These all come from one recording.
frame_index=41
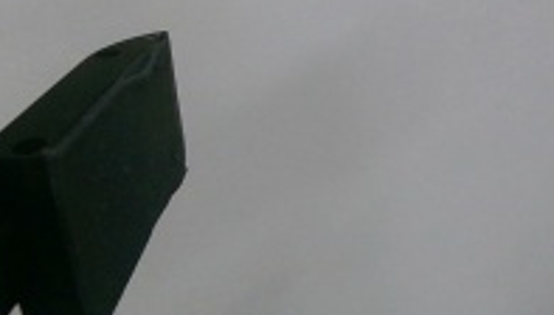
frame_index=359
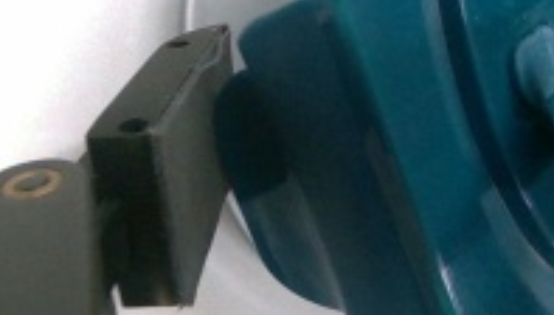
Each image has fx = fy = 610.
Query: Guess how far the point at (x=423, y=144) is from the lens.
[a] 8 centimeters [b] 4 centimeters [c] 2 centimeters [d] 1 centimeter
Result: [a]
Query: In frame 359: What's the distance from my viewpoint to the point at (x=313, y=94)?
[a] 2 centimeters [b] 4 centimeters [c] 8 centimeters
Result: [c]
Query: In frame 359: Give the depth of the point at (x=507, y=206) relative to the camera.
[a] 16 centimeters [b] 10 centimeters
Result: [b]
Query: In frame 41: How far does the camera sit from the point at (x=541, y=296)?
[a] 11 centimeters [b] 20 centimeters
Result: [b]
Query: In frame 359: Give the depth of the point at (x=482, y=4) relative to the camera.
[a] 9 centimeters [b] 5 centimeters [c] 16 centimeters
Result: [a]
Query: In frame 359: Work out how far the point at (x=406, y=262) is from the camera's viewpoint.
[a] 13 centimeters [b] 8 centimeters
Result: [b]
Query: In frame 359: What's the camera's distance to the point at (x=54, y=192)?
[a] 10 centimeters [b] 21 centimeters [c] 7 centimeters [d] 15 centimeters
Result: [c]
